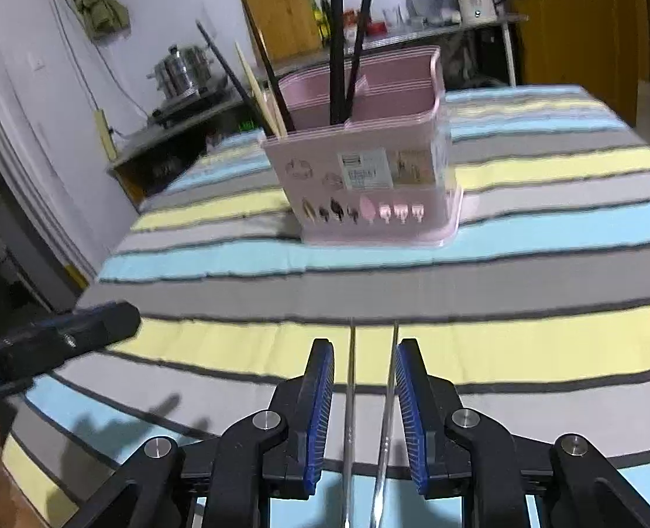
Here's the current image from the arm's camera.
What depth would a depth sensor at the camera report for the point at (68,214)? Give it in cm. approximately 111.4 cm
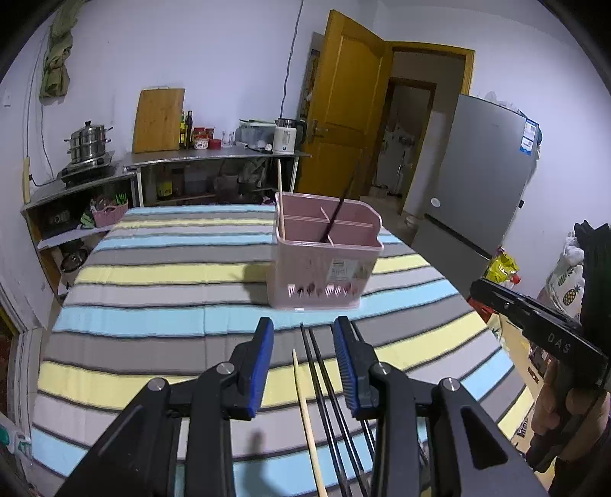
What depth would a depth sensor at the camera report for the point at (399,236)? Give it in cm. approximately 244.7 cm
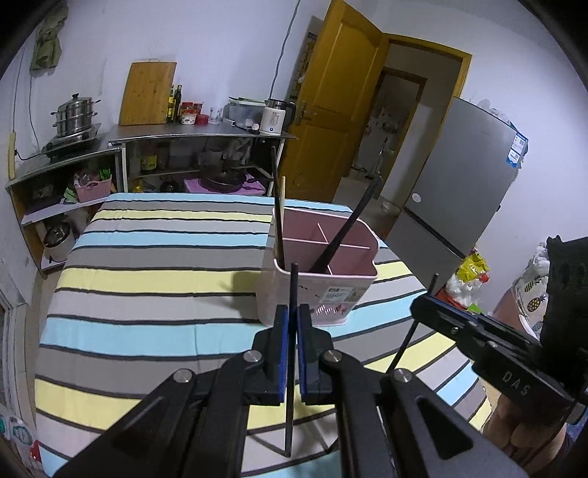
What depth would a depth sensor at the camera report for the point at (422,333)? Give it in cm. approximately 36.4 cm
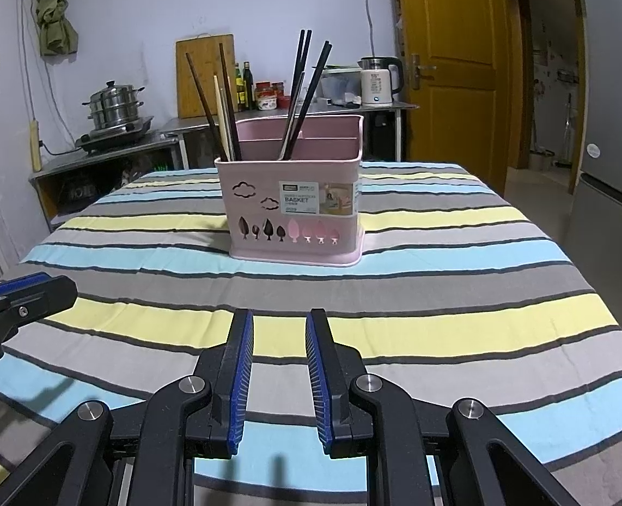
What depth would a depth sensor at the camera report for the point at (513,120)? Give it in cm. approximately 269.7 cm
